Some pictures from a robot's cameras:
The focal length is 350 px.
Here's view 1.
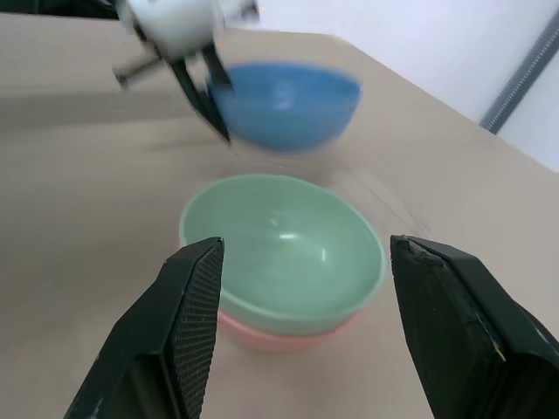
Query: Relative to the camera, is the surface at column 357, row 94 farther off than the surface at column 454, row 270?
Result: Yes.
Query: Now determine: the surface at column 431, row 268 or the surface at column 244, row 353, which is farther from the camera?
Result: The surface at column 244, row 353.
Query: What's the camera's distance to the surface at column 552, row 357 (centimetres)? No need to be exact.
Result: 6 centimeters.
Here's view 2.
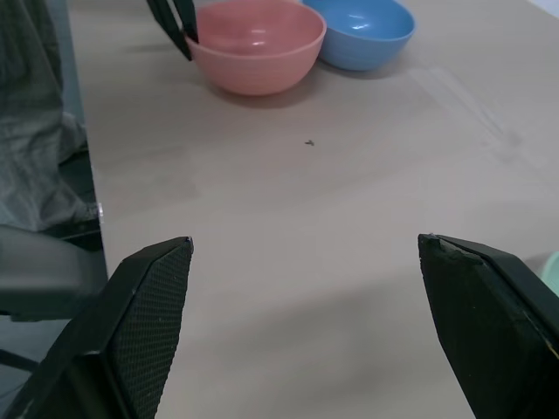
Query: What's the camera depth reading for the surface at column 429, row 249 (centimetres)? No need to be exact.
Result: 9 centimeters.
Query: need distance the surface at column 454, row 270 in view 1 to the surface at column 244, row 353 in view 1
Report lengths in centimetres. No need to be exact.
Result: 17 centimeters.
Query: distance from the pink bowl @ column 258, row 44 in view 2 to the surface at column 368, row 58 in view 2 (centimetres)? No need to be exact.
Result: 12 centimeters.
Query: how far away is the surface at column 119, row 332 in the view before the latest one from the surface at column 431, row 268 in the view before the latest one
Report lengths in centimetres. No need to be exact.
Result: 6 centimeters.
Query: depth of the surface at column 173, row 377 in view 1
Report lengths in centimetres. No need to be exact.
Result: 6 centimeters.
